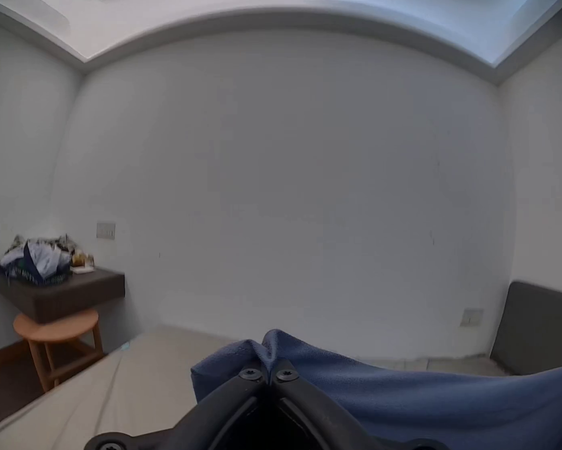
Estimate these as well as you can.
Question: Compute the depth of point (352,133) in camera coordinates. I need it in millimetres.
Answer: approx. 1037 millimetres

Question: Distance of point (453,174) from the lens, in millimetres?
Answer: approx. 978 millimetres

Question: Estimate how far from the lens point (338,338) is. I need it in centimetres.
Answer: approx. 98.8 centimetres

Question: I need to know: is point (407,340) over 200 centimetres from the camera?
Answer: nope

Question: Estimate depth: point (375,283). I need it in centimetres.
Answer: approx. 98.8 centimetres

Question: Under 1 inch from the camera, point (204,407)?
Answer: nope

